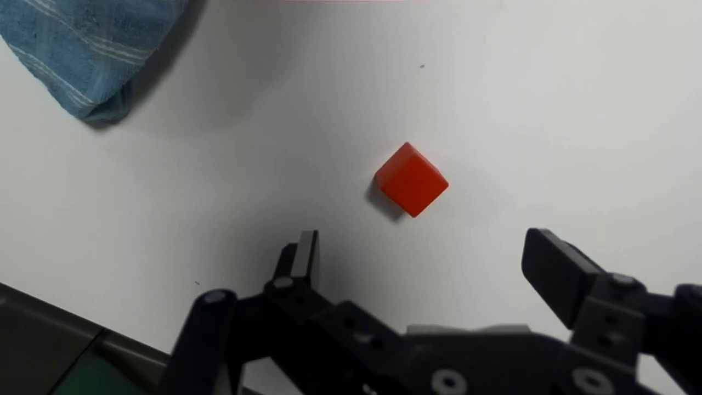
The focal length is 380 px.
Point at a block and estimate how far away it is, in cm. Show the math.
Pixel: (412, 180)
Edges: (387, 160), (431, 203)
Size in pixels = sqrt((431 - 387)^2 + (203 - 160)^2) = 62 px
Physical size ≈ 6.3 cm
Depth = focal length * physical size / size in pixels = 380 * 6.3 / 62 = 38.6 cm
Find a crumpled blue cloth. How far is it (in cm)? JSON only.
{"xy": [93, 49], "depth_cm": 31.3}
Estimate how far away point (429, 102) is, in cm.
38.6
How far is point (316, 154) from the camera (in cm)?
40.3
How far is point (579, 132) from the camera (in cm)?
40.0
